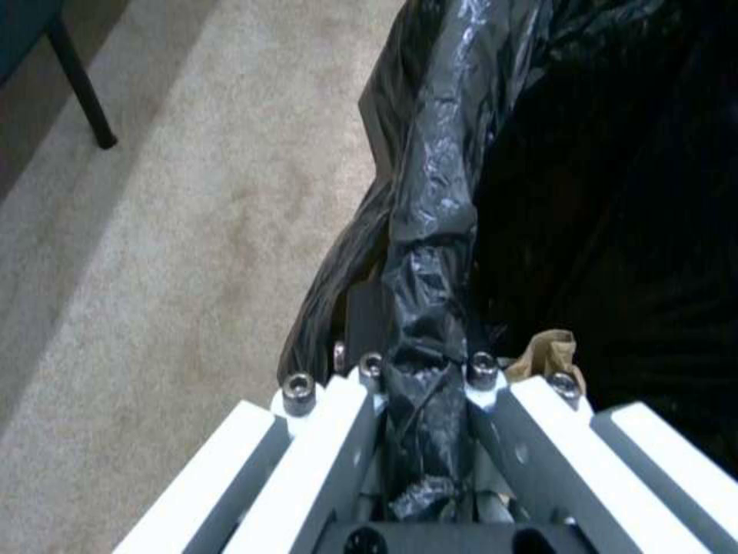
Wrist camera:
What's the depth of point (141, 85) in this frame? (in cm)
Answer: 68.9 cm
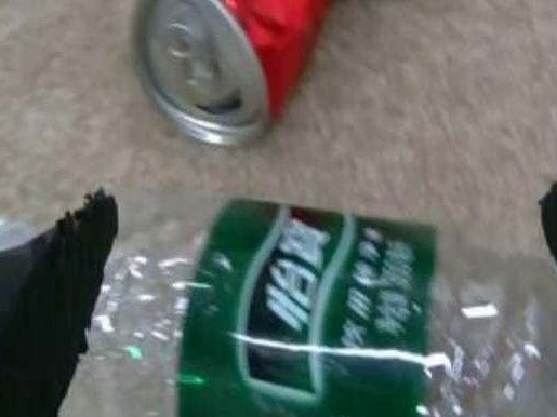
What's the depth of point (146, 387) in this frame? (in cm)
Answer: 12.6 cm
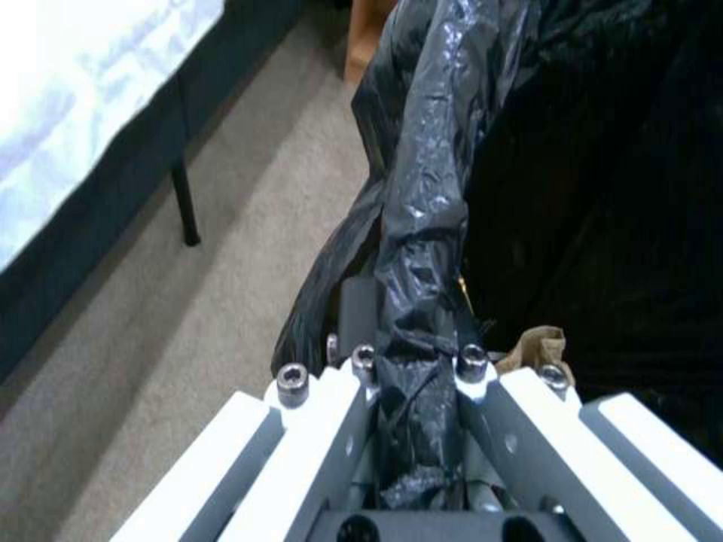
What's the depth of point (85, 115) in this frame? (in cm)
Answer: 31.8 cm
